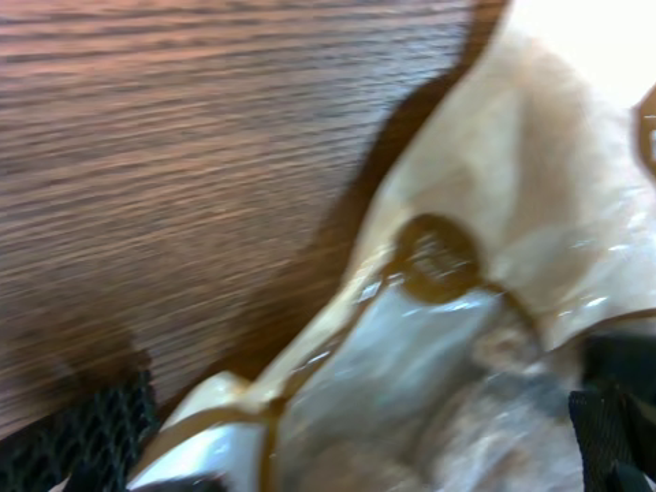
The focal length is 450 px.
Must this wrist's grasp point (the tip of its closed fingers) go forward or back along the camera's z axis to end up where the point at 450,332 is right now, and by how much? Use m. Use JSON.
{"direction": "forward", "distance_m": 0.024}

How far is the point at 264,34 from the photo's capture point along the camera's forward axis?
0.306ft

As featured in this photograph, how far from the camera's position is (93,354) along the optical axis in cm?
9.5

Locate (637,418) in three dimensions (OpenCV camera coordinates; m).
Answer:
(0.053, 0.029, 0.071)

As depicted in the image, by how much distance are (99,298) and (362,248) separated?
0.060 metres

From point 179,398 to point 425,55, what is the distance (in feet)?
0.337

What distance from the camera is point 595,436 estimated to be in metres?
0.084

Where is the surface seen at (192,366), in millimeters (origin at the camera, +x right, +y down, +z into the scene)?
(-31, 28, 105)

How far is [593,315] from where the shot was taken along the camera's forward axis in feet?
0.368

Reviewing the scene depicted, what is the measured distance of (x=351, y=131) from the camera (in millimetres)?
107

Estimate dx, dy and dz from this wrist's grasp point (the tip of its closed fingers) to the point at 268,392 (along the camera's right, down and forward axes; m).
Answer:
(-0.020, 0.001, 0.012)

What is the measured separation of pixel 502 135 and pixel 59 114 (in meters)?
0.097

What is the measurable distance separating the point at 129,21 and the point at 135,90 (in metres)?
0.012

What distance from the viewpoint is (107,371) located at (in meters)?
0.097

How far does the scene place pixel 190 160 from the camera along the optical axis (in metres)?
0.093

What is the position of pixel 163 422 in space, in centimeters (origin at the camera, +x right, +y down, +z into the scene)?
(-3.8, 4.1, 10.5)

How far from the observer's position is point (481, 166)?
111mm

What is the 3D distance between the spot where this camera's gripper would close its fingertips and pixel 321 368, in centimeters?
1.8

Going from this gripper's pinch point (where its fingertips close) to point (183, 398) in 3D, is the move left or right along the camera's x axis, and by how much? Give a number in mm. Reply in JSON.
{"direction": "left", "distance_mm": 39}

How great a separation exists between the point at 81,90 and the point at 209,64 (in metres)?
0.024

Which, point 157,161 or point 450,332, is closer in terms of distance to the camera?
point 157,161

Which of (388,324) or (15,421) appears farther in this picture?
(388,324)

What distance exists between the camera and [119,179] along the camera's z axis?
0.089 metres

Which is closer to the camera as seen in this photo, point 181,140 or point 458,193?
point 181,140

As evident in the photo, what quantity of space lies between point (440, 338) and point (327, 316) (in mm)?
33
